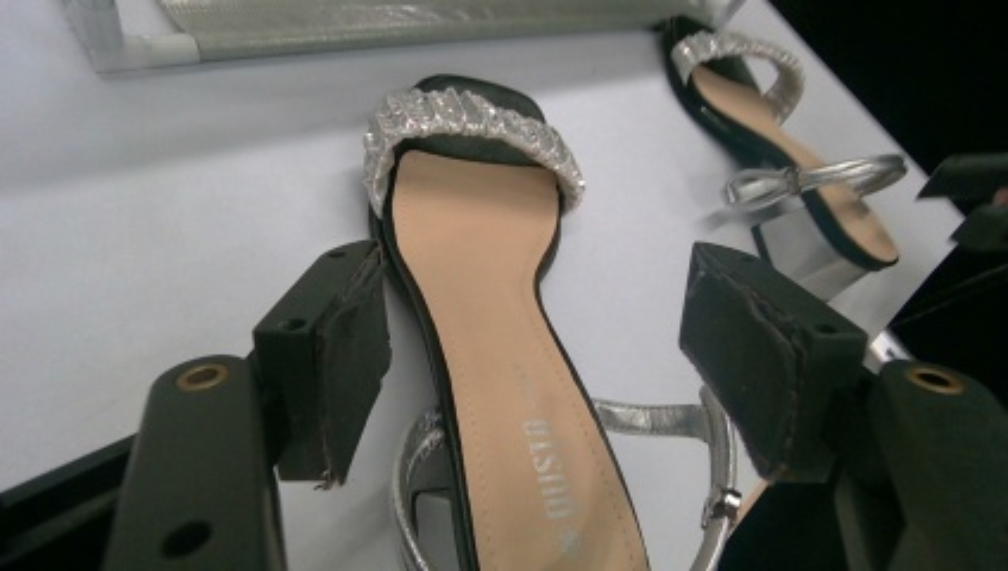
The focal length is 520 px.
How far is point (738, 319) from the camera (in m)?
0.088
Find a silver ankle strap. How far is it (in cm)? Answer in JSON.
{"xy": [757, 186], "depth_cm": 28.3}
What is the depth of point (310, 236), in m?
0.195
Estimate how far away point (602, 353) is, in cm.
23.1
